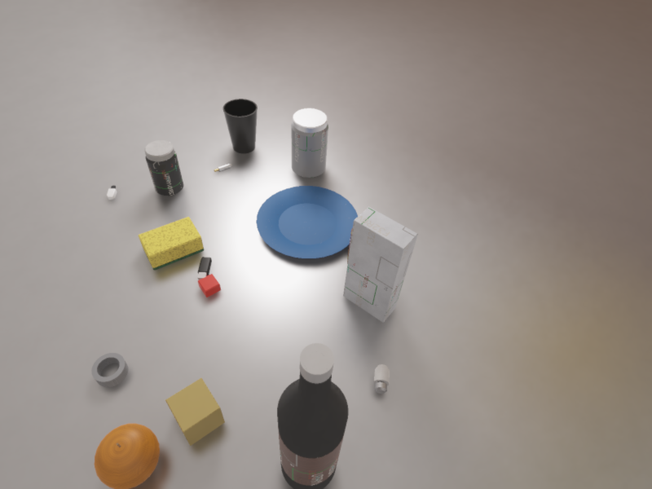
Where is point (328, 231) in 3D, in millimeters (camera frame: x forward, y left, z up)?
(899, -6, 27)

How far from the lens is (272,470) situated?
0.599m

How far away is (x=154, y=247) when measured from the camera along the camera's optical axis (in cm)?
79.9

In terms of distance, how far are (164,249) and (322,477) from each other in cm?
47.3

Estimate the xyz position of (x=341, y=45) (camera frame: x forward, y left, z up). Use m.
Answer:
(1.483, -0.051, 0.669)

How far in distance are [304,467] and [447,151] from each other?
0.849 meters

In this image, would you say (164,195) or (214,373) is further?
(164,195)

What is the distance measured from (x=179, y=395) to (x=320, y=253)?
1.184 ft

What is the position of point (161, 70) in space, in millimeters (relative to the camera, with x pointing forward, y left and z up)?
(1306, 485, 514)

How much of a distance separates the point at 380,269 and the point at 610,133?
3.066 feet

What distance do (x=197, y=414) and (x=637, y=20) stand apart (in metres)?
2.168

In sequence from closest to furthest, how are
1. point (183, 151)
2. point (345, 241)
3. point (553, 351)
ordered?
point (553, 351), point (345, 241), point (183, 151)

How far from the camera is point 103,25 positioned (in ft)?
4.876

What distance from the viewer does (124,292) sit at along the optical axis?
30.62 inches

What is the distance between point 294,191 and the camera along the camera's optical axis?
96.0cm

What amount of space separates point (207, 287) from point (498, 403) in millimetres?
510

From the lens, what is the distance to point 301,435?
1.446 feet

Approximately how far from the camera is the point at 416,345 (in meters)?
0.738

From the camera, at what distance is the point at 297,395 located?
43.1cm

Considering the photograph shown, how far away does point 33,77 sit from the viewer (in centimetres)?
124.0

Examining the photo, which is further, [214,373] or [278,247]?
[278,247]

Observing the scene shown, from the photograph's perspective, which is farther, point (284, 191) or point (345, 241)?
point (284, 191)

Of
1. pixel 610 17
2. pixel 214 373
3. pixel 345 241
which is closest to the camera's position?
pixel 214 373
